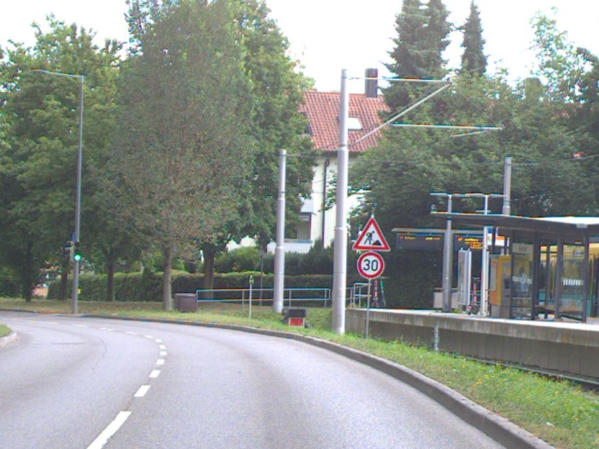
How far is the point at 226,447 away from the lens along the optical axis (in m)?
20.7

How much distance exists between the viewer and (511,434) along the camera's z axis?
21482 mm

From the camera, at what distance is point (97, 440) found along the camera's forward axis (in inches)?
844

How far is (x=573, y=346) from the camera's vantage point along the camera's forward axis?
5947cm
